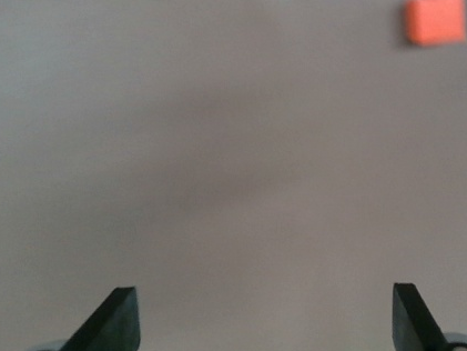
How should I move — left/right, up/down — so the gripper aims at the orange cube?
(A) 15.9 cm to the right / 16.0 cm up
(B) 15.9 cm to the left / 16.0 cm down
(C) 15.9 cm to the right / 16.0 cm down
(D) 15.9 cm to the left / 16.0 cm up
(A) 15.9 cm to the right / 16.0 cm up
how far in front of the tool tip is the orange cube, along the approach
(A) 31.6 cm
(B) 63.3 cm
(A) 31.6 cm
